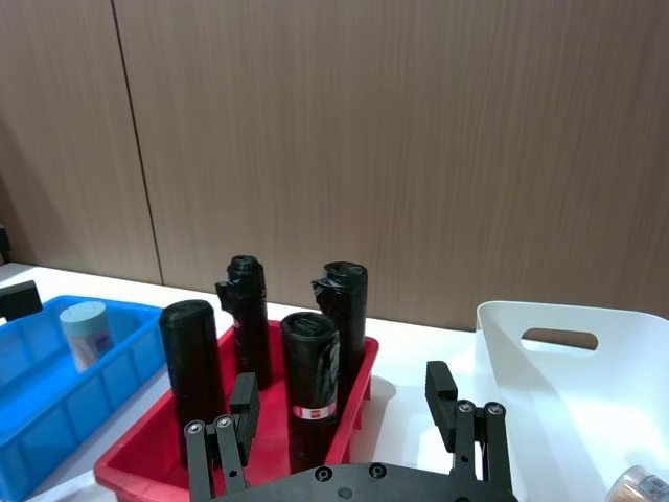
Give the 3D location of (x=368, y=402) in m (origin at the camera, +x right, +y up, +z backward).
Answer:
(0.041, -0.173, -0.471)

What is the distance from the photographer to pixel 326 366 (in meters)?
0.308

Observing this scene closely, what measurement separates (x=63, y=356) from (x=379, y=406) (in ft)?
1.393

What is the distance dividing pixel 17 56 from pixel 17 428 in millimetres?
622

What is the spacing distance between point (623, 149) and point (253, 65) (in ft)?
1.542

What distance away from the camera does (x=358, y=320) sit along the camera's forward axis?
1.351 feet

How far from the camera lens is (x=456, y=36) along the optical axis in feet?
1.553

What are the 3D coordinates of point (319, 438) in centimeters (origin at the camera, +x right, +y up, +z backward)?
(-1.1, -15.2, -33.2)

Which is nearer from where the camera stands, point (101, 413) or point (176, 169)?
point (101, 413)

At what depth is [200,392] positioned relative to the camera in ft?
1.148

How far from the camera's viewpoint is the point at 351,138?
1.820 feet

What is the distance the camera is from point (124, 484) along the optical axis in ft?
0.948

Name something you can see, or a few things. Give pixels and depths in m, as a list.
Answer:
- blue box (37, 425): 0.356 m
- jar (84, 336): 0.482 m

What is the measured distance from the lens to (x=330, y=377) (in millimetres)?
314

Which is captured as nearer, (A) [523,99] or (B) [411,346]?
(A) [523,99]

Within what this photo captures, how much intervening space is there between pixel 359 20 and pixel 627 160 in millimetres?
355

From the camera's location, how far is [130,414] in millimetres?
452

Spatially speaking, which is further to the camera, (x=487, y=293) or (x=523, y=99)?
(x=487, y=293)
